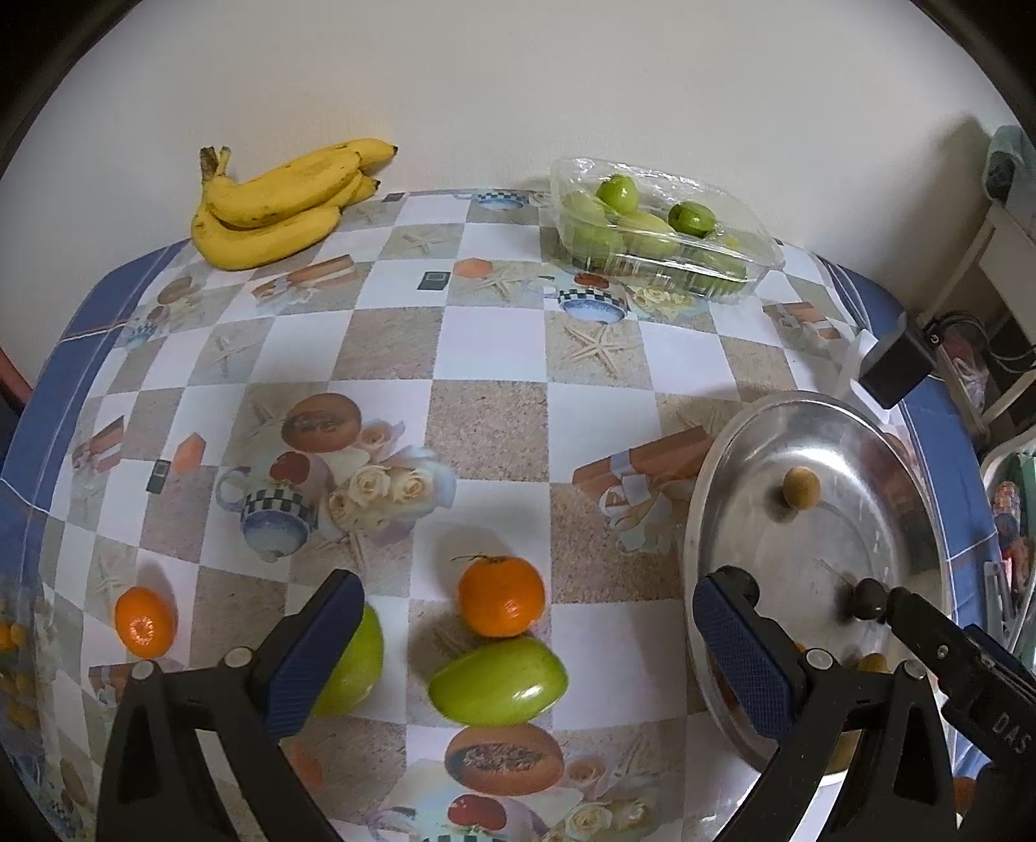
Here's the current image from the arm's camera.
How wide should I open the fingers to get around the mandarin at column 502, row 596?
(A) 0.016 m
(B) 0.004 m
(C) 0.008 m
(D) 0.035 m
D
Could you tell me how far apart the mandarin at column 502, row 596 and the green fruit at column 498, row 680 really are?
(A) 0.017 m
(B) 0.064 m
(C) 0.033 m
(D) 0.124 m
C
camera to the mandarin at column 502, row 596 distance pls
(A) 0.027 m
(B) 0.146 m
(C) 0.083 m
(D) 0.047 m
B
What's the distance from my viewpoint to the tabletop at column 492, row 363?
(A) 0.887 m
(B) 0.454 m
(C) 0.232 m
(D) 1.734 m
C
